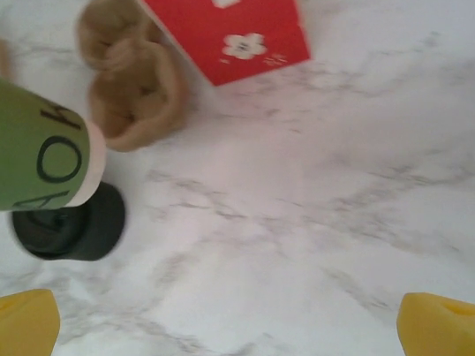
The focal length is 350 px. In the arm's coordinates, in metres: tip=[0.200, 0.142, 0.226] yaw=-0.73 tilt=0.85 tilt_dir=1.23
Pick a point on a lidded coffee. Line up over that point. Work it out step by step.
Lidded coffee: at (14, 141)
Where the gripper would land: (334, 300)
Offset right in the image ≈ -0.115 m
Offset up in the image ≈ 0.073 m
Image right, in the arm's axes = (cos(yaw), sin(yaw)) = (cos(-0.73), sin(-0.73)) = (0.745, -0.667)
Image up, in the arm's axes = (-sin(yaw), cos(yaw)) = (0.667, 0.745)
Move = offset right · image right + offset up · image up = -0.115 · (0.745, -0.667) + 0.073 · (0.667, 0.745) = (-0.037, 0.131) m
Goal = tip + move = (0.200, 0.142) + (-0.037, 0.131) = (0.163, 0.273) m
Distance to move = √((-0.037)² + 0.131²) = 0.136 m
Lined up already (within 0.02 m)? 0.136 ≥ 0.02, so no
